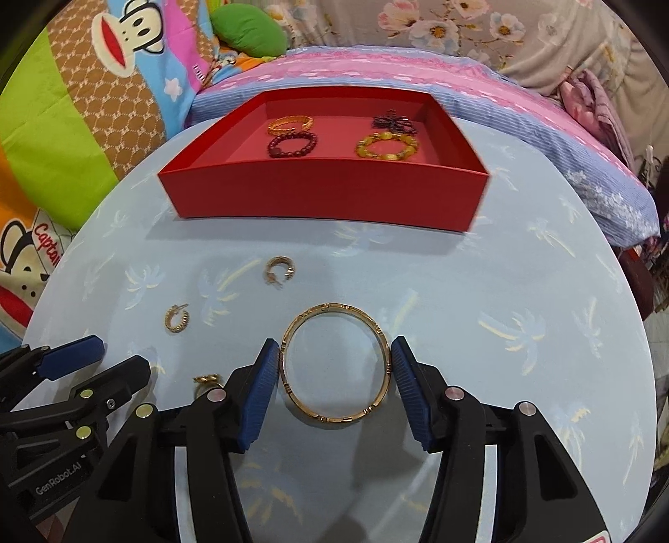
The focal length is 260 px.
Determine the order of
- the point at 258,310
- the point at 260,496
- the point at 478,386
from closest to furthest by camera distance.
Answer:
the point at 260,496 < the point at 478,386 < the point at 258,310

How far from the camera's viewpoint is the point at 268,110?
31.7cm

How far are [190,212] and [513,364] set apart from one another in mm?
256

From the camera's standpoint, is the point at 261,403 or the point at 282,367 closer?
the point at 261,403

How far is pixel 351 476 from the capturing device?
0.300 ft

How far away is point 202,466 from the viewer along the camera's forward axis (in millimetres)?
46

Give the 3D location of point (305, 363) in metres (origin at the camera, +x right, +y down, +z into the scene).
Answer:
(-0.015, 0.041, 0.125)

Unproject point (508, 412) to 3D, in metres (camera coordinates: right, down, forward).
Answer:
(0.058, 0.044, 0.065)

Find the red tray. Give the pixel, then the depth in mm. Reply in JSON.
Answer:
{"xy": [326, 192], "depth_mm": 161}

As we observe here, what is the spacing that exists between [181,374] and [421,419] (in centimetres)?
12.5

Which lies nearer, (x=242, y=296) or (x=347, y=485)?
(x=347, y=485)

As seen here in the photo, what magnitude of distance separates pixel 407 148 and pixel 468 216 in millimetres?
122

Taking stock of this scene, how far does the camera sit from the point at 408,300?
0.143 m

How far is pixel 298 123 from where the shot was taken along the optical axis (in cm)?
30.6

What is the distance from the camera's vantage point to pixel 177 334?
0.443 feet

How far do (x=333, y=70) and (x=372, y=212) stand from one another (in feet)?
1.668

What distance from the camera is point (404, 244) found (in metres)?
0.167

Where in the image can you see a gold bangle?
(379, 334)

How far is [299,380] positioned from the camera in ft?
0.393
